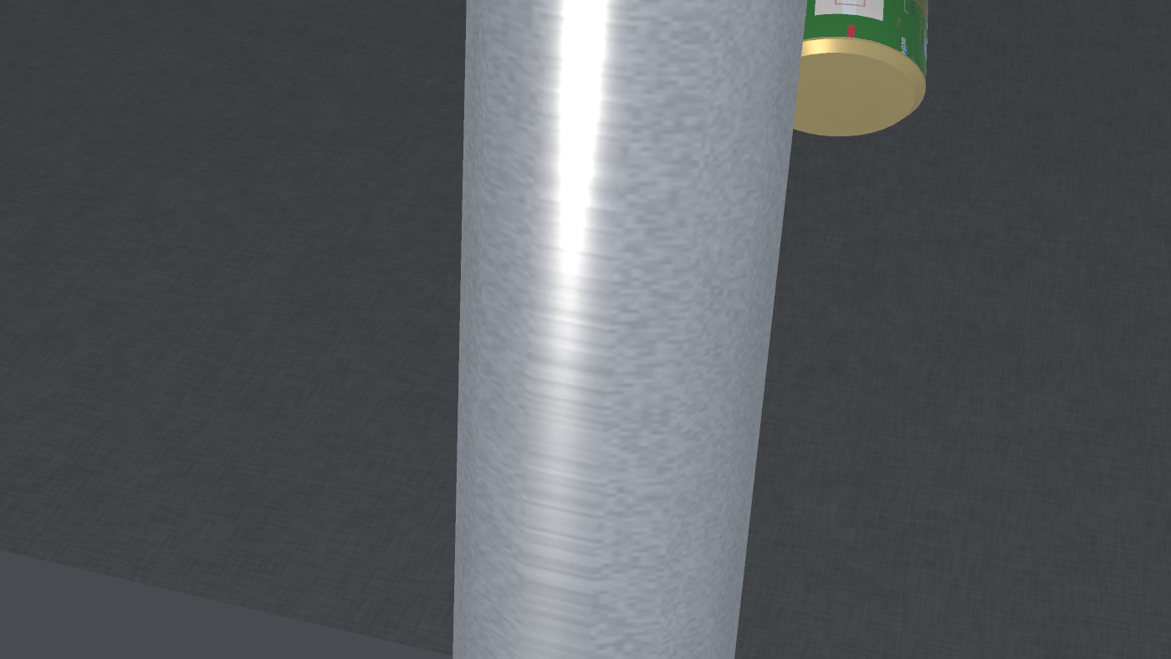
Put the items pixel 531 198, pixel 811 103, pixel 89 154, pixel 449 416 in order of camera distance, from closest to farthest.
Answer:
pixel 531 198 < pixel 811 103 < pixel 449 416 < pixel 89 154

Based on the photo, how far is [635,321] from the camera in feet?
0.81

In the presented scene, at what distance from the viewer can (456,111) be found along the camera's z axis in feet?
8.23

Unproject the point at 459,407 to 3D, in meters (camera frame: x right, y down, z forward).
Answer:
(-0.020, 0.012, 0.274)

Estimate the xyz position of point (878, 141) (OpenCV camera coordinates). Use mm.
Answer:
(414, -265, 2452)

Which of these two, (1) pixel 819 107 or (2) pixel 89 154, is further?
(2) pixel 89 154

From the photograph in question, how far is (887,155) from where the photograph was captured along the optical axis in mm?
2424

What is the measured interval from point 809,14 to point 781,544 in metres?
1.17

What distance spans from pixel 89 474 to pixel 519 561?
5.617 feet

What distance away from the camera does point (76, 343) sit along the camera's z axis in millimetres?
2074

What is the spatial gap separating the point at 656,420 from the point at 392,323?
6.144 ft

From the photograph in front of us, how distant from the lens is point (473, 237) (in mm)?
256

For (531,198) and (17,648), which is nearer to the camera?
(531,198)

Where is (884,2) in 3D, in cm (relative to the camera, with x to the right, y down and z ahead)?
(12.2, -13.4, 71.0)

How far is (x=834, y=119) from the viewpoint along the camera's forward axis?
748 millimetres

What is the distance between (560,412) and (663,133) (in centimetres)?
4.6

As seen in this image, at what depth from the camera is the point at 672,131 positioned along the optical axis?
0.765 ft

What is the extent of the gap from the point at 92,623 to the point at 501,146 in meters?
0.52

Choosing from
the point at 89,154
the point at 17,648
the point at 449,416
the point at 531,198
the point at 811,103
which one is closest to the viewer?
the point at 531,198

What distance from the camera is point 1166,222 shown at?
90.44 inches

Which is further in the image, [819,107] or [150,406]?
[150,406]

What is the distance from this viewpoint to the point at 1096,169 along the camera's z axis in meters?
2.40

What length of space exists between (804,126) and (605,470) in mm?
521
